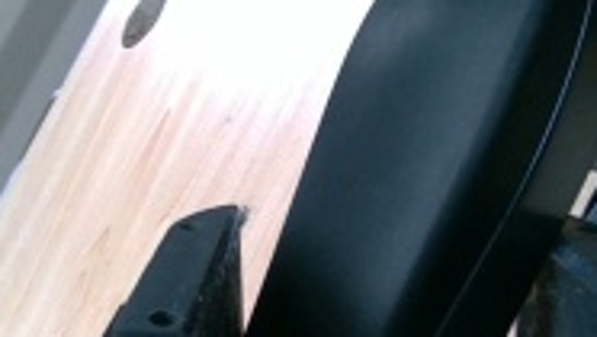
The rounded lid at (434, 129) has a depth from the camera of 8 cm.
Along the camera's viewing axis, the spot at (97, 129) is 45 cm out.
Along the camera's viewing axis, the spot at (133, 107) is 42 cm out.
